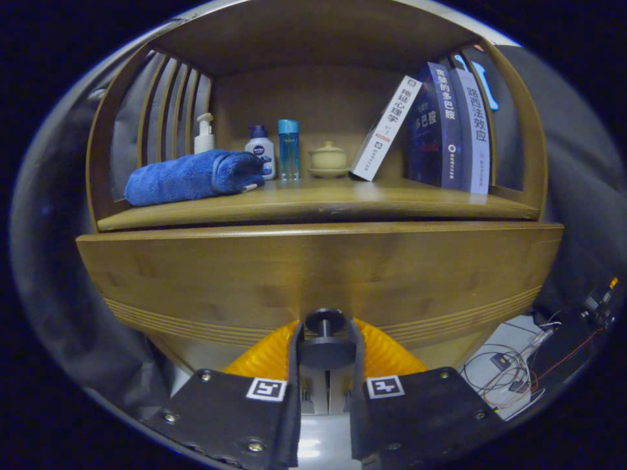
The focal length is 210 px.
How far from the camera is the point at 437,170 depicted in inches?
10.83

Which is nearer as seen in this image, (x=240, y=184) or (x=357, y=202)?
(x=357, y=202)

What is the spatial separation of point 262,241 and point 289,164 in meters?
0.322

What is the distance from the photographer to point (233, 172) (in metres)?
0.214

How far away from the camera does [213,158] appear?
203 millimetres

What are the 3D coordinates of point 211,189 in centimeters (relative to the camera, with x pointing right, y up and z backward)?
(-10.9, 5.6, -20.6)

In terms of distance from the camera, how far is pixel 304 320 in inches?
5.52

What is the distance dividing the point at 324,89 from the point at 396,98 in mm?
226

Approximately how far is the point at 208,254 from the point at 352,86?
530 millimetres

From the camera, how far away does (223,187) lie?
20.7 cm

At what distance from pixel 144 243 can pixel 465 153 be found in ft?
1.280

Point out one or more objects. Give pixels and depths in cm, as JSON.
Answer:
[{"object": "shelf", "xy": [316, 208], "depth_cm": 14.8}]

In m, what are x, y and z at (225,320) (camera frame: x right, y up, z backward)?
(-0.070, -0.075, -0.143)

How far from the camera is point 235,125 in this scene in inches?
16.82

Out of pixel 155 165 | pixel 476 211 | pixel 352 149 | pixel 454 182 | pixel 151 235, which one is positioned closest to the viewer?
pixel 151 235

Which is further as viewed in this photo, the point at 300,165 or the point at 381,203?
the point at 300,165

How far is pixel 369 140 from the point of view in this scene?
0.316 meters

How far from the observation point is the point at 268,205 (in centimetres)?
15.0
